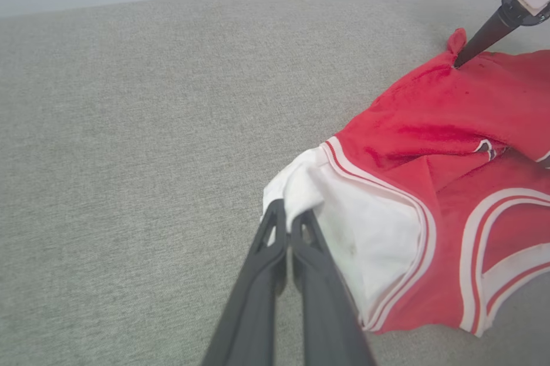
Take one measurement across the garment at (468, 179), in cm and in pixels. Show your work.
Physical size ≈ 19.4 cm
Endpoints: (393, 85), (542, 273)
Apparent size = √((542 − 393)² + (273 − 85)²) = 240 px
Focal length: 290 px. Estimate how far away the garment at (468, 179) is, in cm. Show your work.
Distance = focal length × physical size ÷ apparent size = 290 × 19.4 ÷ 240 = 23.4 cm
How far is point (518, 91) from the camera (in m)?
0.260
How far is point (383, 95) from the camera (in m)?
0.258
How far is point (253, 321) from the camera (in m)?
0.062
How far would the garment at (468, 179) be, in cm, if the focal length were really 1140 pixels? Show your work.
Distance = focal length × physical size ÷ apparent size = 1140 × 19.4 ÷ 240 = 92.2 cm
